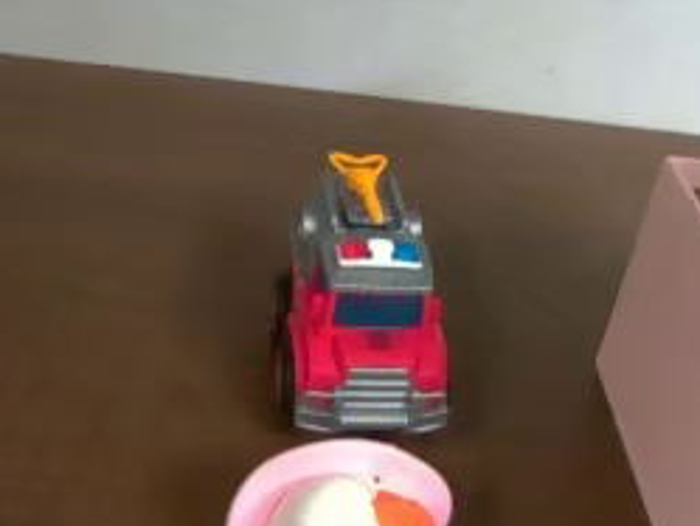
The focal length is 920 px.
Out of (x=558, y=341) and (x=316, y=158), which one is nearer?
(x=558, y=341)

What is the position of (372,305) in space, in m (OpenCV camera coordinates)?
(0.008, 0.014, 0.314)

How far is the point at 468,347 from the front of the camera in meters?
0.41

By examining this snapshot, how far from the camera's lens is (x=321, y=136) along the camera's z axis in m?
0.56

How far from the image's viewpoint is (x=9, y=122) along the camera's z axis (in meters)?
0.54

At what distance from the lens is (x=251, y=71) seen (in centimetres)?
62.1

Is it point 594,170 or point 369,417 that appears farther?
point 594,170

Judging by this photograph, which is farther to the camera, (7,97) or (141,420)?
(7,97)

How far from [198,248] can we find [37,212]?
3.37 inches

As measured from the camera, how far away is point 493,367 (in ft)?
1.29

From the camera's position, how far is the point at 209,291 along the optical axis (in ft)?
1.37

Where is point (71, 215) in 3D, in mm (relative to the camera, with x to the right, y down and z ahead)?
(-140, -24, 457)

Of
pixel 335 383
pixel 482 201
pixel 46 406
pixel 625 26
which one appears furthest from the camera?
pixel 625 26

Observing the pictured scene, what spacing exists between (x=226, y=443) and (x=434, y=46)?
0.36 meters

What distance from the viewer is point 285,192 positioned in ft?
1.64

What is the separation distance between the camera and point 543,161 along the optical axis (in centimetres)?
57.0

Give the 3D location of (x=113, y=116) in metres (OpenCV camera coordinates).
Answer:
(-0.145, -0.090, 0.555)

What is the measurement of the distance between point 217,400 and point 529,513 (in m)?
0.12

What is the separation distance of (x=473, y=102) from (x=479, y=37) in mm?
47

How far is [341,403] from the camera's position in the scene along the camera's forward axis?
0.32 m

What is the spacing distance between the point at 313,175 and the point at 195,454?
22.5cm

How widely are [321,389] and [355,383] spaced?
0.039 ft

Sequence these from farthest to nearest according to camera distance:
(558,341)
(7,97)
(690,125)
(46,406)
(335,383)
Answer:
(690,125)
(7,97)
(558,341)
(46,406)
(335,383)
